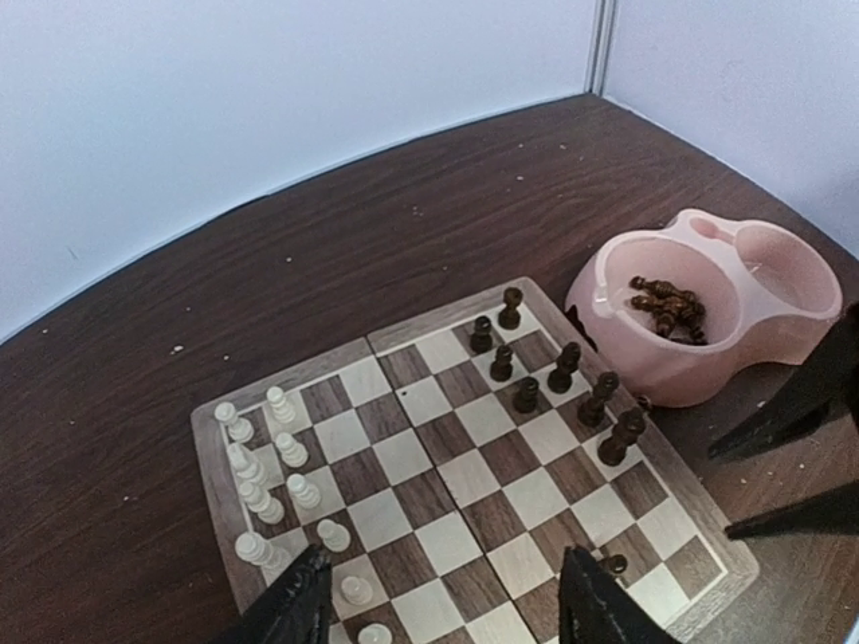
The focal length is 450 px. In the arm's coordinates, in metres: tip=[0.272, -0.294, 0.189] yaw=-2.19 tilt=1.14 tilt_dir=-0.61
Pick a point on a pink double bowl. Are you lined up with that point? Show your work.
Pink double bowl: pixel (756, 325)
Spot straight below the gripper: (448, 621)
Gap right in the image: about 0.245 m
Gap up in the image: about 0.184 m
Image right, in the arm's axes = (cos(yaw), sin(yaw)) = (cos(-2.19), sin(-2.19)) = (-0.580, -0.814)
Image up, in the arm's axes = (-sin(yaw), cos(yaw)) = (0.814, -0.580)
Move = gap right * image right + gap up * image up = 0.245 * (-0.580, -0.814) + 0.184 * (0.814, -0.580) = (0.008, -0.306) m
Target = tip + move = (0.272, -0.294) + (0.008, -0.306) = (0.280, -0.600) m
Length of the move = sqrt(0.008^2 + (-0.306)^2) = 0.306 m
Lined up (within 0.02 m)? 0.306 >= 0.02, so no
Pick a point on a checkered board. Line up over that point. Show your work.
Checkered board: pixel (461, 493)
Spot straight below the gripper: (448, 621)
Gap right in the image: about 0.007 m
Gap up in the image: about 0.076 m
Image right, in the arm's axes = (cos(yaw), sin(yaw)) = (cos(-2.19), sin(-2.19)) = (-0.580, -0.814)
Image up, in the arm's axes = (-sin(yaw), cos(yaw)) = (0.814, -0.580)
Move = gap right * image right + gap up * image up = 0.007 * (-0.580, -0.814) + 0.076 * (0.814, -0.580) = (0.058, -0.050) m
Target = tip + move = (0.272, -0.294) + (0.058, -0.050) = (0.330, -0.344) m
Length of the move = sqrt(0.058^2 + (-0.050)^2) = 0.077 m
Lined up already (within 0.02 m)? 0.077 >= 0.02, so no
